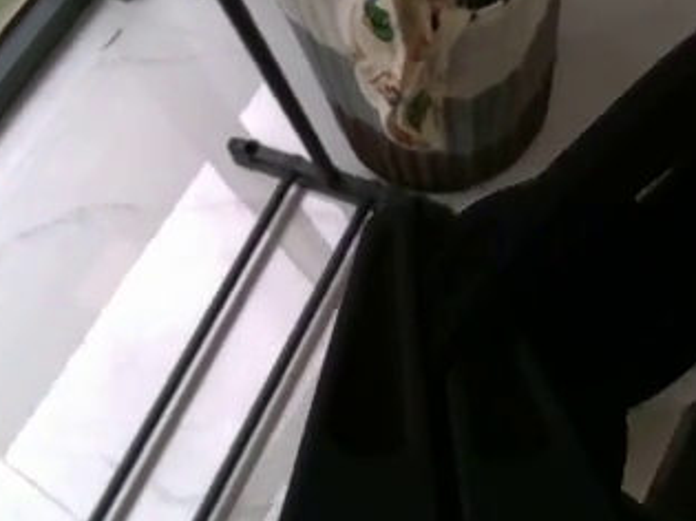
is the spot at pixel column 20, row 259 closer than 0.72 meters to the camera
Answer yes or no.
No.

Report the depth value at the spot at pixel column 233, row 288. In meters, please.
About 1.09 meters.

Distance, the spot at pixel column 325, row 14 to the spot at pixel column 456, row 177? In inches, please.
About 14 inches.

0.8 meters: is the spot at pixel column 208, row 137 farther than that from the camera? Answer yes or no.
Yes.

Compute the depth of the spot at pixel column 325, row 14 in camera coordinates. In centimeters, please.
About 74 centimeters.

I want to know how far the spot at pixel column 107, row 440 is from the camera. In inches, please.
About 41 inches.

